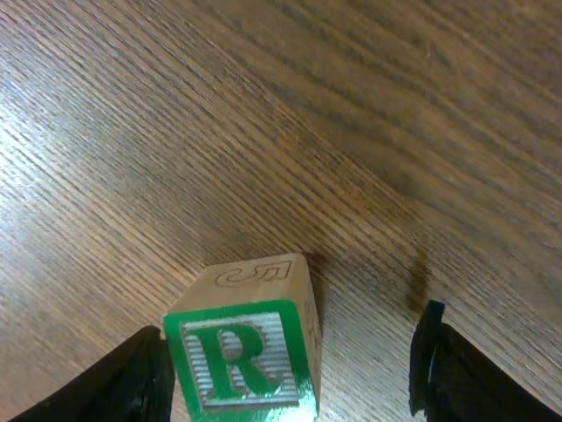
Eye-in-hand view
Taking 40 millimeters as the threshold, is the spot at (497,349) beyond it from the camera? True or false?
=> True
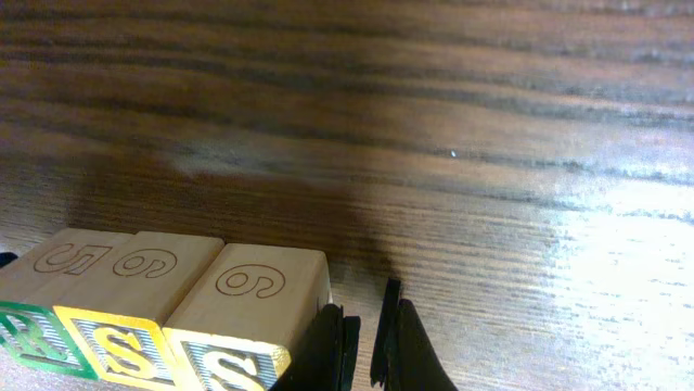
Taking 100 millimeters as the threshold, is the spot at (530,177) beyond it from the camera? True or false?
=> False
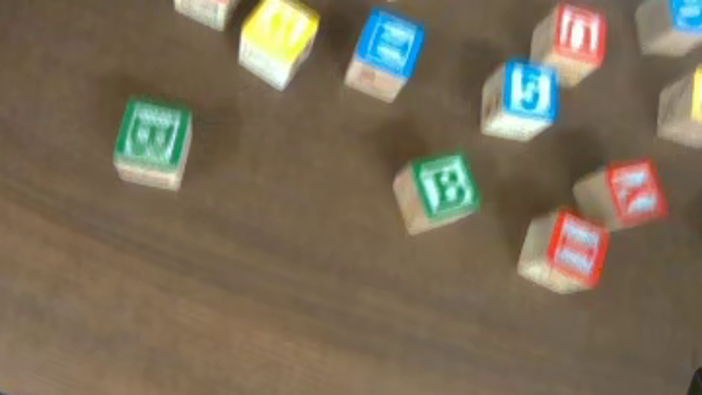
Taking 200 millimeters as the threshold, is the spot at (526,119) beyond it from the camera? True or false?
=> True
